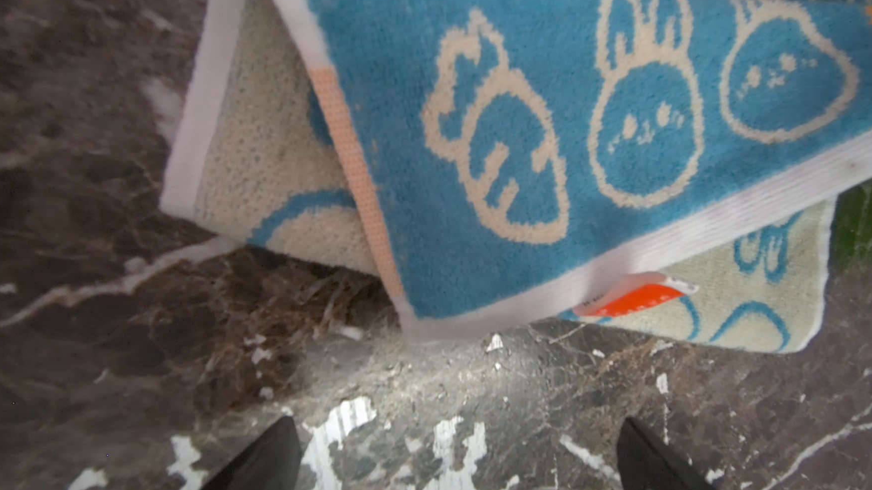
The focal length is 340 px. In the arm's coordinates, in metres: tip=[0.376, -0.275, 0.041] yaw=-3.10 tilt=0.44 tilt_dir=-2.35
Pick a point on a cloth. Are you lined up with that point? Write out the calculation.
Cloth: at (255, 181)
Going straight down, the gripper lands at: (424, 379)
Gap right in the picture ≈ -0.046 m
Gap up in the picture ≈ 0.066 m
Picture right, in the arm's axes = (cos(yaw), sin(yaw)) = (cos(-3.10), sin(-3.10)) = (-0.999, -0.042)
Picture up, in the arm's axes = (-sin(yaw), cos(yaw)) = (0.042, -0.999)
Move = gap right × picture right + gap up × picture up = -0.046 × (-0.999, -0.042) + 0.066 × (0.042, -0.999) = (0.049, -0.064) m
Goal = tip + move = (0.376, -0.275) + (0.049, -0.064) = (0.425, -0.339) m
Length of the move = √(0.049² + (-0.064)²) = 0.081 m
Lined up (within 0.02 m)? 0.081 ≥ 0.02, so no
